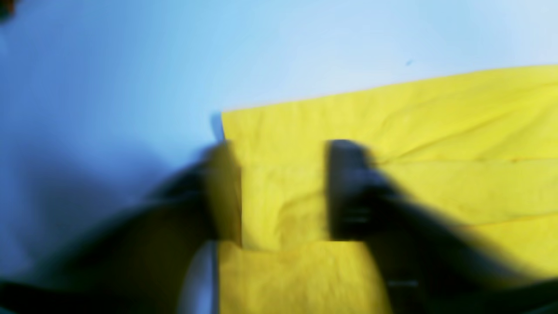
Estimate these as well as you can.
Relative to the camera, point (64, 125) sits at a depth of 27 centimeters.
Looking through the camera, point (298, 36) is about 24 centimeters away.
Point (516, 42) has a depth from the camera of 20 centimeters.
